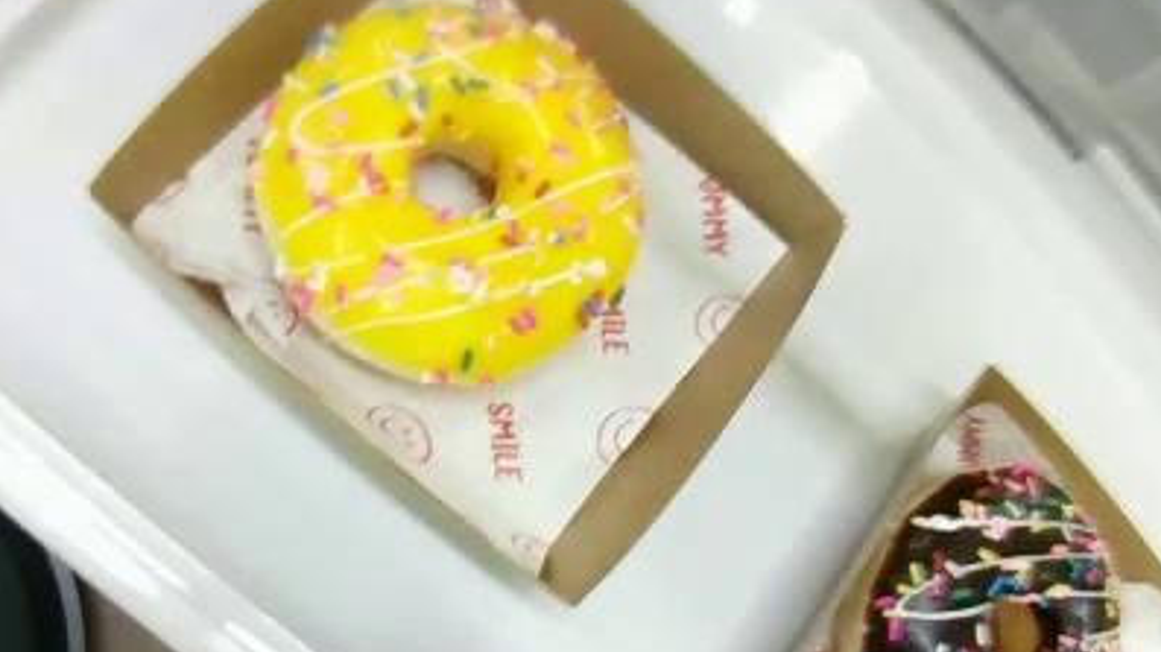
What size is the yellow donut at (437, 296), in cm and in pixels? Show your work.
Actual size ≈ 9.1 cm
Edge pixels: (388, 8), (511, 375)
Size in the image = √((511 - 388)² + (375 - 8)²) = 387 px
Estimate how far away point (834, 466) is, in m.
0.284
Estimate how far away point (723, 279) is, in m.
0.272
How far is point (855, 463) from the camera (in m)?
0.286
